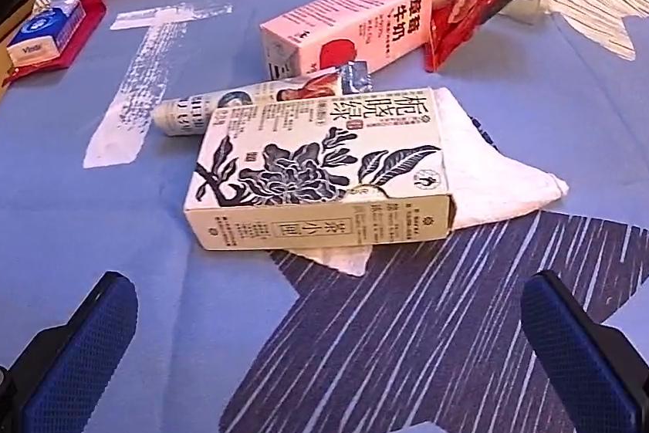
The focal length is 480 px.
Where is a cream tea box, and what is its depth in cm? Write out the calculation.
Pixel: (320, 166)
Opposite edges: (190, 185), (444, 162)
Size in pixels = sqrt((444 - 190)^2 + (185 - 162)^2) = 255 px
Real size: about 11.4 cm
Distance from the camera = focal length * real size / size in pixels = 480 * 11.4 / 255 = 21.5 cm
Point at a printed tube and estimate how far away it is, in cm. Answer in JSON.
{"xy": [235, 104], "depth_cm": 25.9}
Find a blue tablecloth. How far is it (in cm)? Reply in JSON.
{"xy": [19, 258], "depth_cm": 22.0}
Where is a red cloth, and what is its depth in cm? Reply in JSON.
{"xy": [86, 28], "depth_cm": 39.8}
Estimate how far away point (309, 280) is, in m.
0.209
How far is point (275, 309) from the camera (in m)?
0.199
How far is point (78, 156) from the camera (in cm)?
27.8
